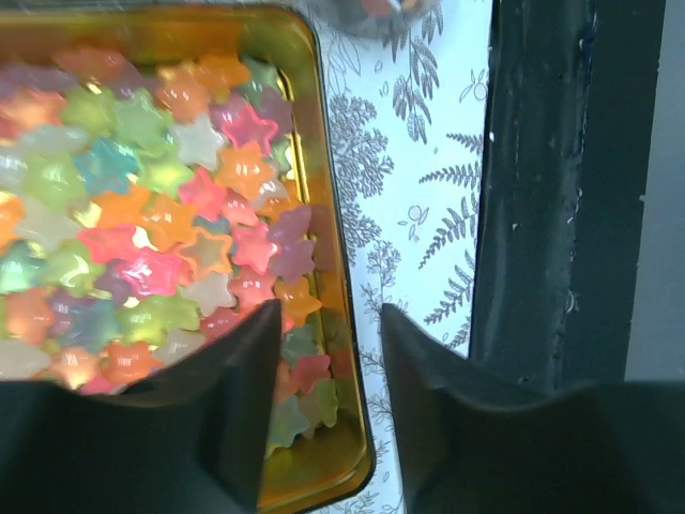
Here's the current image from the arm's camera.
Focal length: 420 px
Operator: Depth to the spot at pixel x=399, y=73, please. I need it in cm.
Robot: 20.2 centimetres
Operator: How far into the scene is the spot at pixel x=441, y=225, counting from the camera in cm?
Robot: 21.6 centimetres
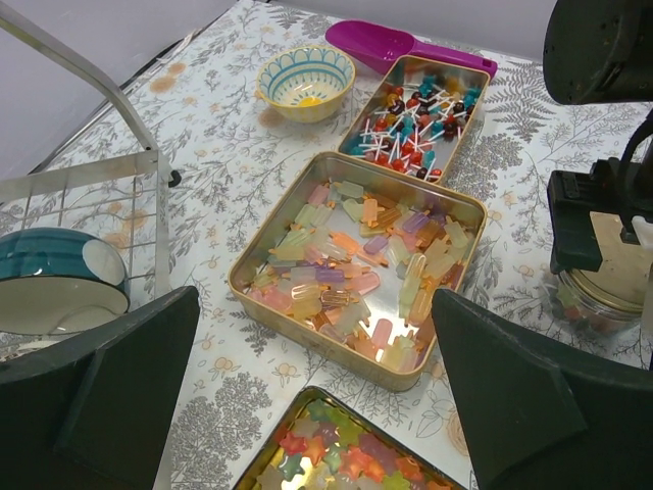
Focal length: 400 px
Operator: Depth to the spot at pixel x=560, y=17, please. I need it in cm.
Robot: 18.5 centimetres
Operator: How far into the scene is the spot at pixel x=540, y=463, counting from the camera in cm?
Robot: 7.9 centimetres
